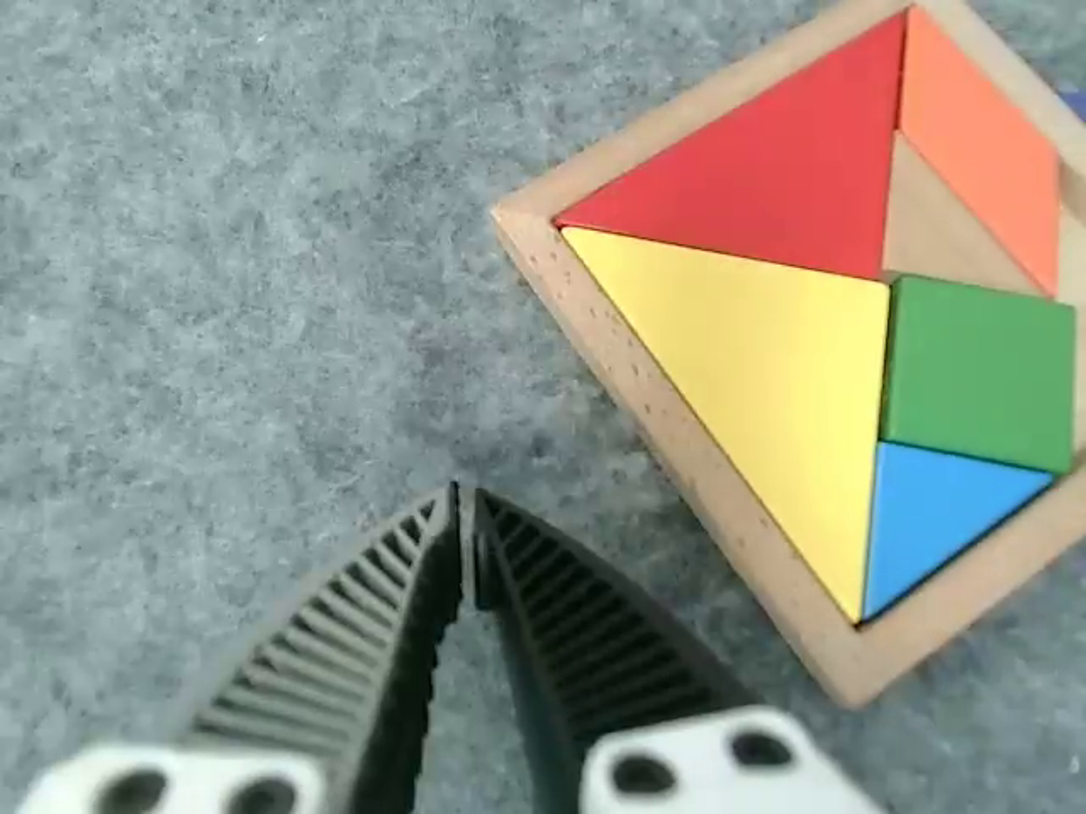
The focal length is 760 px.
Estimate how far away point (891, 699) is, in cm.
14.5
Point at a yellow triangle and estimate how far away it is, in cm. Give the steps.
Position in the image: (771, 348)
Edges: (706, 428), (888, 292)
Apparent size = sqrt((888 - 706)^2 + (428 - 292)^2) = 227 px
Actual size: about 4.8 cm
Depth = focal length * actual size / apparent size = 760 * 4.8 / 227 = 16.1 cm
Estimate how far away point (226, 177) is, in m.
0.176
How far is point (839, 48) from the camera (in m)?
0.174
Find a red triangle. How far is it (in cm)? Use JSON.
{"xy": [783, 182], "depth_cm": 16.5}
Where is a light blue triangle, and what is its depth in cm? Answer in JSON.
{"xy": [937, 501], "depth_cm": 14.6}
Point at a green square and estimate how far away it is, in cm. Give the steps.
Position in the image: (981, 356)
Edges: (968, 454), (996, 292)
Apparent size = sqrt((996 - 968)^2 + (454 - 292)^2) = 164 px
Actual size: about 3.4 cm
Depth = focal length * actual size / apparent size = 760 * 3.4 / 164 = 15.8 cm
